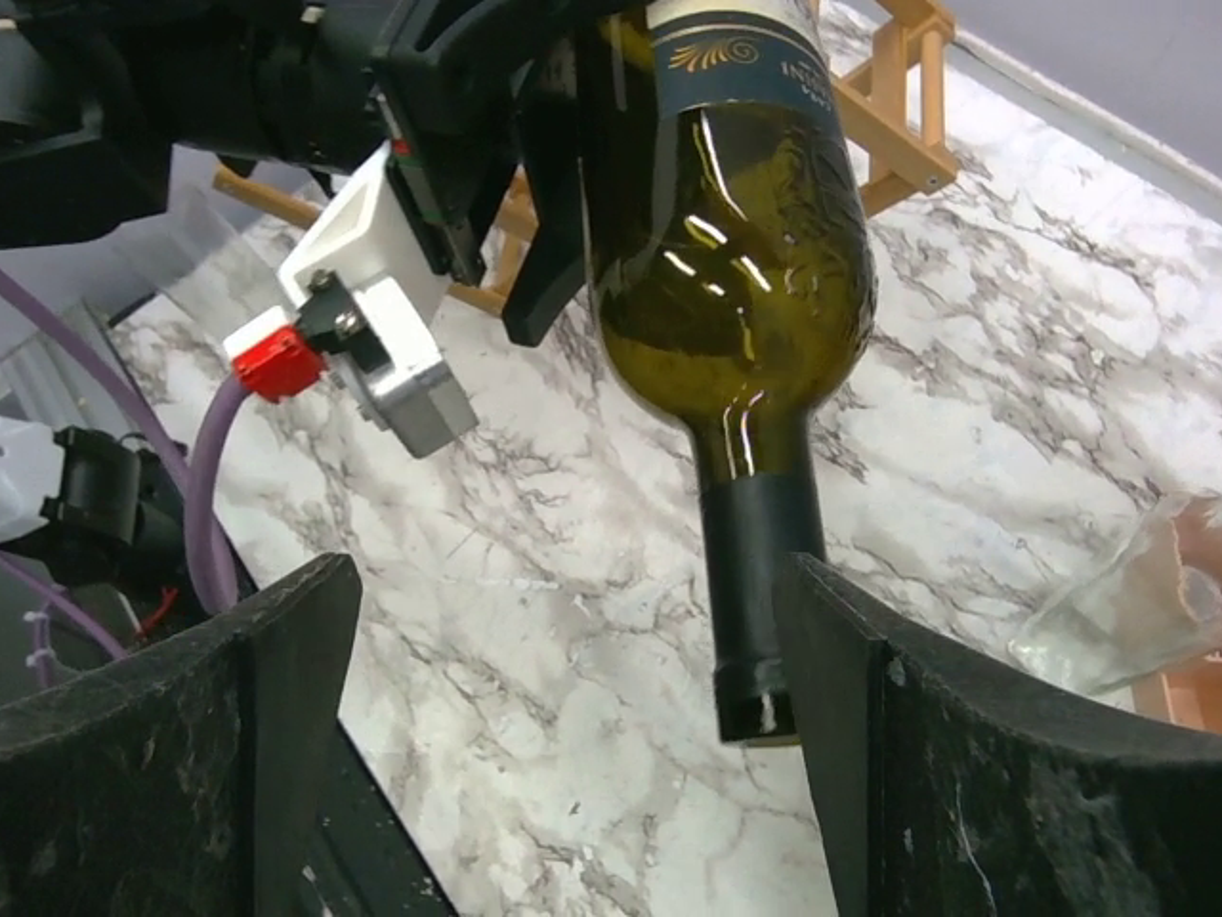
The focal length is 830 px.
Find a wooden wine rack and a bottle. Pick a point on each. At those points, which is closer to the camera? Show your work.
Wooden wine rack: at (911, 161), depth ≈ 45.4 cm
Bottle: at (732, 268), depth ≈ 19.0 cm
Comparison: 19.0 < 45.4
Closer to the camera: bottle
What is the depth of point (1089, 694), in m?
0.471
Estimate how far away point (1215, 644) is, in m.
0.328
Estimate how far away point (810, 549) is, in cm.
17.9
